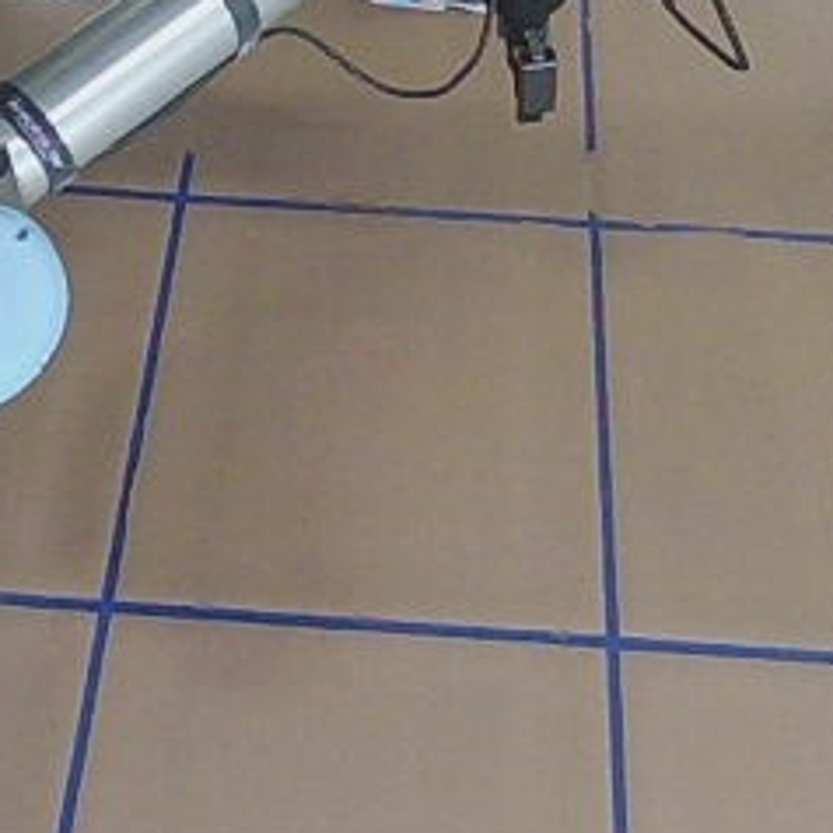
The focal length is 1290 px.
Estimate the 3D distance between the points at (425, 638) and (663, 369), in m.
0.325
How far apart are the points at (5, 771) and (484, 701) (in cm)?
36.1
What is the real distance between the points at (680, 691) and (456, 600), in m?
0.182
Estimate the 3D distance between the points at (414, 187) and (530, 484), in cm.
32.7
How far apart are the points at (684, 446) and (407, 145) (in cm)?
40.3
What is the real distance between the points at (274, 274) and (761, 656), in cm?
52.6
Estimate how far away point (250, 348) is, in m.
1.158
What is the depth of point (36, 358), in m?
0.673
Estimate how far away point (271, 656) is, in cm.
100.2
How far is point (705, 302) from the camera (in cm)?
118.9
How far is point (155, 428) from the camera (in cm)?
111.6
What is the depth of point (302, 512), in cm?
106.8
